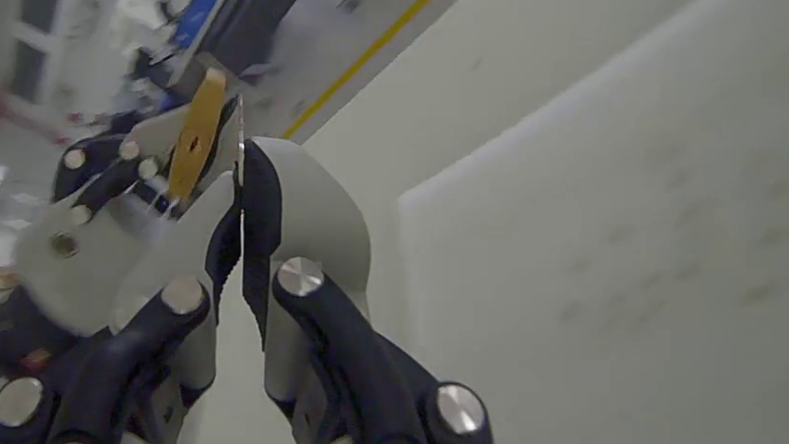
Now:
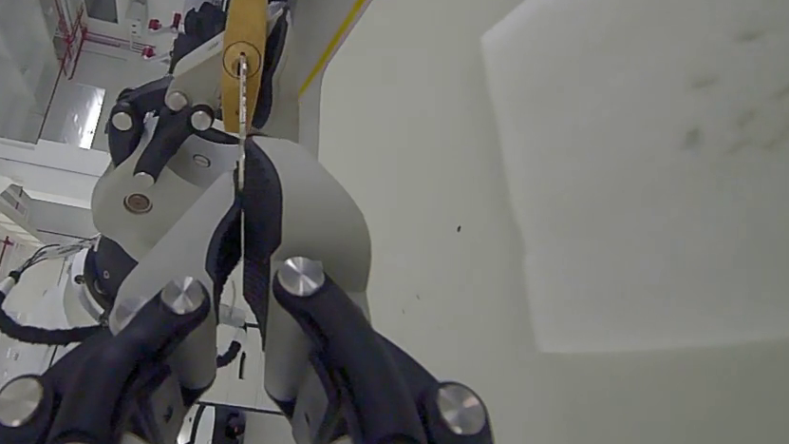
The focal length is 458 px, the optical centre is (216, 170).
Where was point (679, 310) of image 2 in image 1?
out of view
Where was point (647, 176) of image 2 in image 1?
[534, 340]
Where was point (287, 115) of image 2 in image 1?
hidden
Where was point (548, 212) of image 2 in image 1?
[446, 363]
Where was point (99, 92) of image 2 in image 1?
out of view
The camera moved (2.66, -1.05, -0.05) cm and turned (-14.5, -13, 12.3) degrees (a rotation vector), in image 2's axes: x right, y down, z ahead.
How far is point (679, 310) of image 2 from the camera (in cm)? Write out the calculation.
Match in image 1: out of view, so can't triangulate
Depth by eye ≈ 16.1 cm
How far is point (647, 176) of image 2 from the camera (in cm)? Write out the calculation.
Match in image 1: (534, 340)
Lens distortion: too large to triangulate
Depth by eye ≈ 18.2 cm
